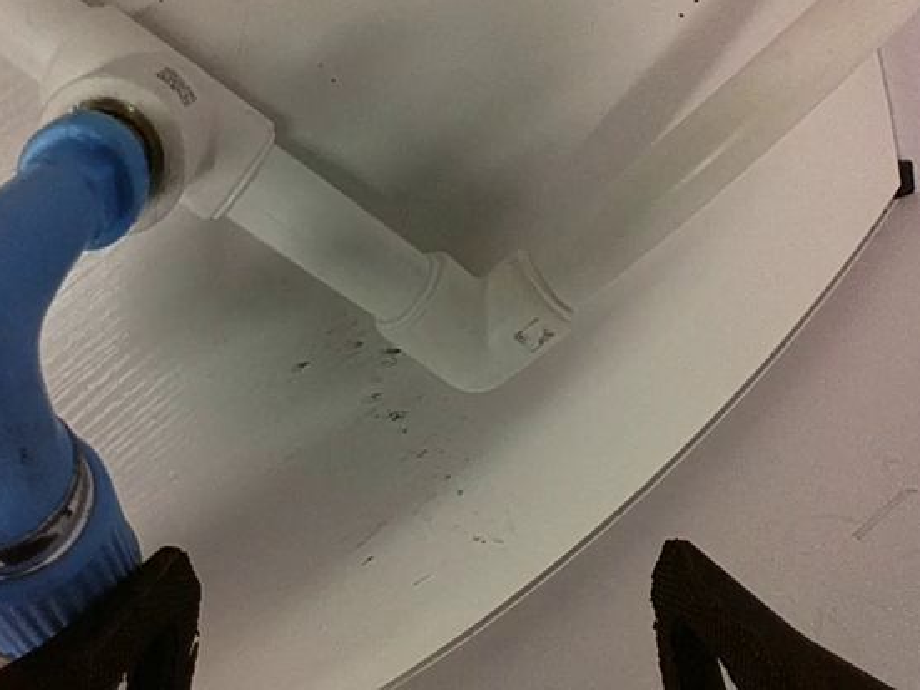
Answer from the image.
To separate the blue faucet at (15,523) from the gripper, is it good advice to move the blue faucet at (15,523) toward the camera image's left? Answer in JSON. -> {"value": "yes"}
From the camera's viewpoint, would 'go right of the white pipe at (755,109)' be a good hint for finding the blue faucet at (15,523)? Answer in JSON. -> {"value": "no"}
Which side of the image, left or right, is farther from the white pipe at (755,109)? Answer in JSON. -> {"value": "left"}
